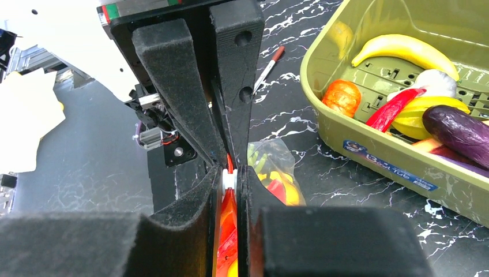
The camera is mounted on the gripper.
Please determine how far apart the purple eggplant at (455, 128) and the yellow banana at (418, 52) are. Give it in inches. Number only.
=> 6.9
